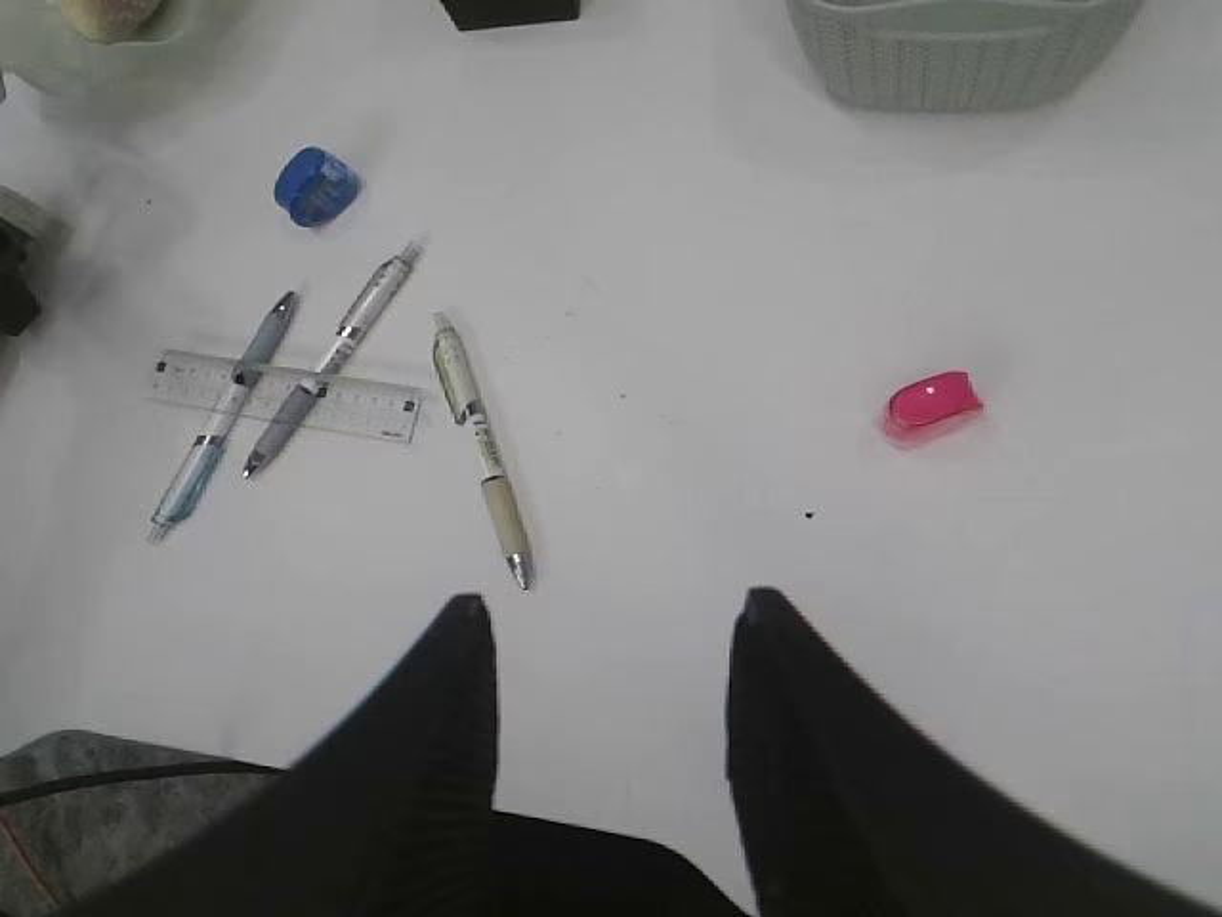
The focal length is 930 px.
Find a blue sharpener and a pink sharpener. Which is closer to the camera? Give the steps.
Blue sharpener: at (316, 186), depth ≈ 49.0 cm
Pink sharpener: at (934, 405), depth ≈ 37.8 cm
Compare the depths: 37.8 < 49.0
Answer: pink sharpener
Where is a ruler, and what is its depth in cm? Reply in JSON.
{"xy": [289, 396], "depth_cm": 48.6}
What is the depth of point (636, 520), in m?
0.434
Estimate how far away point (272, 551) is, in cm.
47.8
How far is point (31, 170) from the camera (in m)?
0.585
